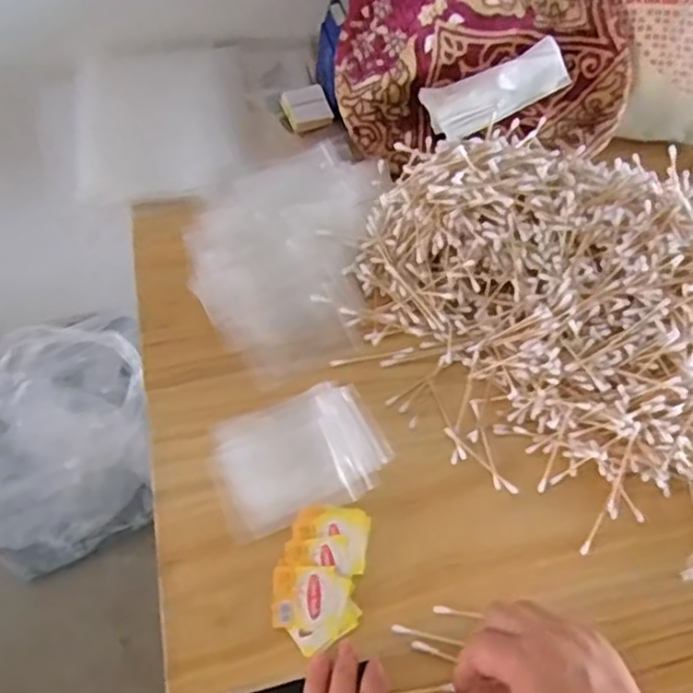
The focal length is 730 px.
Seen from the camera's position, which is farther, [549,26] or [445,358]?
[549,26]

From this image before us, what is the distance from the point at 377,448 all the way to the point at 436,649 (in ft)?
0.48

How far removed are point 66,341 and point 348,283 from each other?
0.42 metres

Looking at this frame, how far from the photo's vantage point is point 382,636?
0.51 meters

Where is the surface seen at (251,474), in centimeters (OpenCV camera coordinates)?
(-7.1, 9.5, 54.1)

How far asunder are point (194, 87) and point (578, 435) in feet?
1.61

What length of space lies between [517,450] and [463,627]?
14.7cm

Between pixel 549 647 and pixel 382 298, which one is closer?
pixel 549 647

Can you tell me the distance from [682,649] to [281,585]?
284 millimetres

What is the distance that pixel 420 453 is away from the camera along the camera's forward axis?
57.8 cm

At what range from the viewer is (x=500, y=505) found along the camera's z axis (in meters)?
0.56

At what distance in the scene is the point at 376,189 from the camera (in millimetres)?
659

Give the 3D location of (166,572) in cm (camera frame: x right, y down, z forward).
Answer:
(-12.7, 16.0, 51.7)

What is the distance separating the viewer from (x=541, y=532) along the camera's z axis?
1.792 feet

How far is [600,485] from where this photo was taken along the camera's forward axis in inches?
22.15

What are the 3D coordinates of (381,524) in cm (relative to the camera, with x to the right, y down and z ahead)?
(2.7, 13.8, 56.6)

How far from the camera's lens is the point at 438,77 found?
69.9cm

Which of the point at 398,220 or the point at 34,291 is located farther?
the point at 34,291

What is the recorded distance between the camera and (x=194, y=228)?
0.65 m

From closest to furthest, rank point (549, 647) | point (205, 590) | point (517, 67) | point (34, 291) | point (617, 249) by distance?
point (549, 647), point (205, 590), point (617, 249), point (517, 67), point (34, 291)

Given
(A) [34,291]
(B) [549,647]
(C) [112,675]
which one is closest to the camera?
(B) [549,647]

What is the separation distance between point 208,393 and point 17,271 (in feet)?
2.86

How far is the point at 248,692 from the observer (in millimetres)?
473
